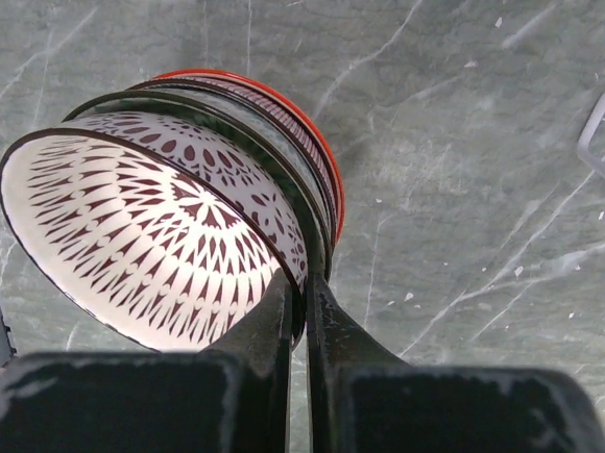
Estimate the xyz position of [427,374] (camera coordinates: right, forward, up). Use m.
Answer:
(0.010, 0.034, -0.012)

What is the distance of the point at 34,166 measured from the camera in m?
0.14

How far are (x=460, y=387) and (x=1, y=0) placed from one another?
11.24 inches

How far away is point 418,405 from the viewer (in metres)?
0.03

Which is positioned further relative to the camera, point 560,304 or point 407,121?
point 560,304

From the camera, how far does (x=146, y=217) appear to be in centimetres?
17.6

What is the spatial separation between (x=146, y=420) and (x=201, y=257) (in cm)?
15.4

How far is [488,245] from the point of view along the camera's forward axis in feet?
0.79

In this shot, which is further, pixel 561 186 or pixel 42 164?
pixel 561 186

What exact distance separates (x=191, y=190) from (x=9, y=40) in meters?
0.15

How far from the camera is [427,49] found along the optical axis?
0.636ft

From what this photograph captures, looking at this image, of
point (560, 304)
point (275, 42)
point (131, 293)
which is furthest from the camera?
point (560, 304)

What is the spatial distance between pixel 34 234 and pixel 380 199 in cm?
16.9

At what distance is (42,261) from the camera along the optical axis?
0.519 ft

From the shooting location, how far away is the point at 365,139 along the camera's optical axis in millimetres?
220

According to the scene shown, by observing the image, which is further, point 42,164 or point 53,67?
point 53,67

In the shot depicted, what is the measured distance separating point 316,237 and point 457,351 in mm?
196

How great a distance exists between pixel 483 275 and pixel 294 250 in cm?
17.0

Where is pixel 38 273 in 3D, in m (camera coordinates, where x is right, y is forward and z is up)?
(-0.205, 0.316, -0.036)

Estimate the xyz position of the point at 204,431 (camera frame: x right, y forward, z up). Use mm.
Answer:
(-8, 33, -16)

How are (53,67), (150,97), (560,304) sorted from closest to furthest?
(150,97)
(53,67)
(560,304)

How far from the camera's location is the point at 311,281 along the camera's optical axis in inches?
5.05

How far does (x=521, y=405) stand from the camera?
0.03 metres
